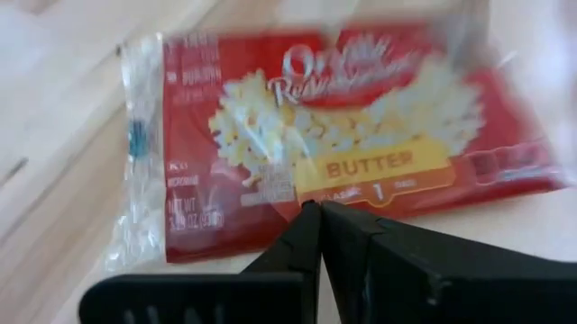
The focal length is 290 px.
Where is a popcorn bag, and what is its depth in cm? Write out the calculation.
Pixel: (365, 116)
Edge pixels: (130, 153), (522, 109)
Size in the image = √((522 - 130)² + (153 - 109)²) = 394 px
True size ≈ 19.6 cm
Distance from the camera = focal length · true size / size in the image = 290 · 19.6 / 394 = 14.4 cm
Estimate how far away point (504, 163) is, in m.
0.14
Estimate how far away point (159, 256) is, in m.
0.12
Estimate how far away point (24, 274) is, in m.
0.10
